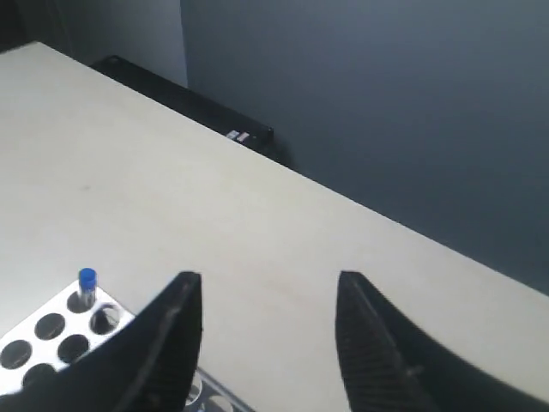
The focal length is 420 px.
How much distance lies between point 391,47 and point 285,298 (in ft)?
1.57

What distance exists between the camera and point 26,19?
1.59 meters

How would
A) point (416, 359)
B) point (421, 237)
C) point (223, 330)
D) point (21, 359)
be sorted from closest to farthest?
point (416, 359) < point (21, 359) < point (223, 330) < point (421, 237)

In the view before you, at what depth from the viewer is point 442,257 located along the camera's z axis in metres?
0.49

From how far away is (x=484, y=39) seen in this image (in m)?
0.61

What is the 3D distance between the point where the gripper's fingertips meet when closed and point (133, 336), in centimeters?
4.7

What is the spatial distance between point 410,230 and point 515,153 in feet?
0.92

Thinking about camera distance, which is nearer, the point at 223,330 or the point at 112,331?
the point at 112,331

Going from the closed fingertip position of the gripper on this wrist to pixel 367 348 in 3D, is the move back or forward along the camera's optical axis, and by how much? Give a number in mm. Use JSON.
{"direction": "back", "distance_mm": 29}

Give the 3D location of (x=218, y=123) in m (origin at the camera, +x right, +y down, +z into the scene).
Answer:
(-0.133, -0.157, 1.018)

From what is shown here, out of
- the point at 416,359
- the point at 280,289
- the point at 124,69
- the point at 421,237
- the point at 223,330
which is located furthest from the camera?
the point at 124,69

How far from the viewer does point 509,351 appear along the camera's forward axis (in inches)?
15.91

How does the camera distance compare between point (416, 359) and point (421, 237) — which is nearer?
point (416, 359)

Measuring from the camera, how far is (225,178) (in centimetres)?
56.7

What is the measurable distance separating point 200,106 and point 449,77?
610 mm

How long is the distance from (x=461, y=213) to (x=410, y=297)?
15.86 inches

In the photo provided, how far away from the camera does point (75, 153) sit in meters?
0.58

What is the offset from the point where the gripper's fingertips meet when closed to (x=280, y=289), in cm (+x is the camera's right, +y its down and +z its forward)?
(0.7, 7.4, 32.0)

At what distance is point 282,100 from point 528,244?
1.802ft

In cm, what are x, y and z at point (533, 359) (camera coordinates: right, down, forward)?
(24.3, 16.0, 39.9)

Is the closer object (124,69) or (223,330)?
(223,330)

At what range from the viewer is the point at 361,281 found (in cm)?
10.8

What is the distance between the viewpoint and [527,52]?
0.59m

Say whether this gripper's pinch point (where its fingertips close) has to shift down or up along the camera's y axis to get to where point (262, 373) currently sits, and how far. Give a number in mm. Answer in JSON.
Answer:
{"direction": "down", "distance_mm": 131}

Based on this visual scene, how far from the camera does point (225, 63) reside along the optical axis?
1004mm

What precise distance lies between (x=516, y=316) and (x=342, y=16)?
0.54 meters

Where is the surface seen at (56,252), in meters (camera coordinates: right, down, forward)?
(-0.233, 0.069, 0.457)
